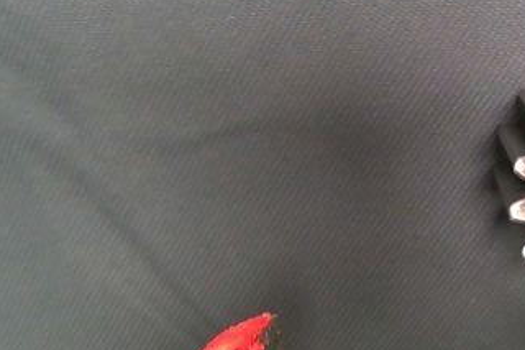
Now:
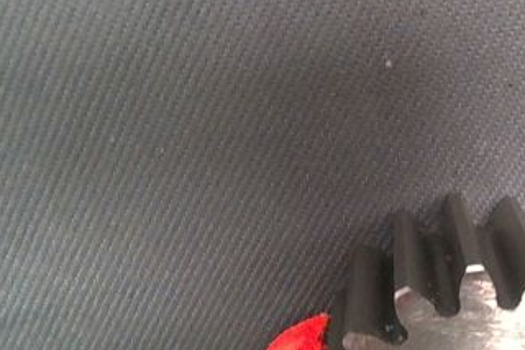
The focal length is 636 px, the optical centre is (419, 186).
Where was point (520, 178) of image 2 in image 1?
out of view
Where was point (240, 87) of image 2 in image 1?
out of view
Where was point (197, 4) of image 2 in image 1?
out of view
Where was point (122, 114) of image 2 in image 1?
out of view
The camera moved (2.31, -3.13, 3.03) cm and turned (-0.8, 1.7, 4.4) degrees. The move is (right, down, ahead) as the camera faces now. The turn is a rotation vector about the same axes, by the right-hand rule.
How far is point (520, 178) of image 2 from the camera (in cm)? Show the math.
Match in image 1: out of view, so can't triangulate
Depth ≈ 9.4 cm
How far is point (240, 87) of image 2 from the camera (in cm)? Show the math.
Match in image 1: out of view, so can't triangulate
Depth ≈ 8.7 cm
